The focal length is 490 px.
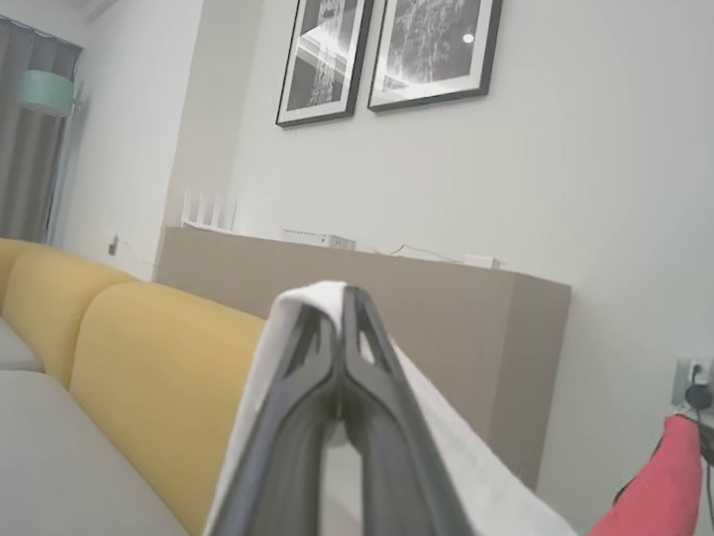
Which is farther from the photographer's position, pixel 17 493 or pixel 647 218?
pixel 647 218

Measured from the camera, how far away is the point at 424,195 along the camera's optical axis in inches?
54.49

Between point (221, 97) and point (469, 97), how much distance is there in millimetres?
1198

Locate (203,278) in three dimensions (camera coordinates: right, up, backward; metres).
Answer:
(-0.537, -0.038, -1.672)

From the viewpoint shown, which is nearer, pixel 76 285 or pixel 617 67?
pixel 617 67

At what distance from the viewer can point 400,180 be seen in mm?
1449

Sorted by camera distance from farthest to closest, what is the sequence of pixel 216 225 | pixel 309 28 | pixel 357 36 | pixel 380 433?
pixel 216 225, pixel 309 28, pixel 357 36, pixel 380 433

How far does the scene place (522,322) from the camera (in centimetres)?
91.6

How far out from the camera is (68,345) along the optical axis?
1.58 metres

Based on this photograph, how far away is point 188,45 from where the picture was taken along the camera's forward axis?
6.540ft

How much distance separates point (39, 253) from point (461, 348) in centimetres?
223.5

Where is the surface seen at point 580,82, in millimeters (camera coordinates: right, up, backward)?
(513, 426, -1117)

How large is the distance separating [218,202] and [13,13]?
2.41m

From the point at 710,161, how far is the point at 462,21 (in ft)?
2.40

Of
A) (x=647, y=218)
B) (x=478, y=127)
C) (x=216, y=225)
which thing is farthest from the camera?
(x=216, y=225)

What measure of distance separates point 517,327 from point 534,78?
66.3 centimetres

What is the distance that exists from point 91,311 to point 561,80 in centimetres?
148.8

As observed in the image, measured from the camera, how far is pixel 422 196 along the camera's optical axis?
1388 mm

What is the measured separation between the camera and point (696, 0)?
975mm

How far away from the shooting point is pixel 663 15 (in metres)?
1.01

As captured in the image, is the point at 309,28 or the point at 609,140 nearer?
the point at 609,140

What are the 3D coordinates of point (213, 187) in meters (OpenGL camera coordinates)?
(-0.623, 0.349, -2.069)

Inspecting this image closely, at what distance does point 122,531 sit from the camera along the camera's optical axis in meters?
0.75
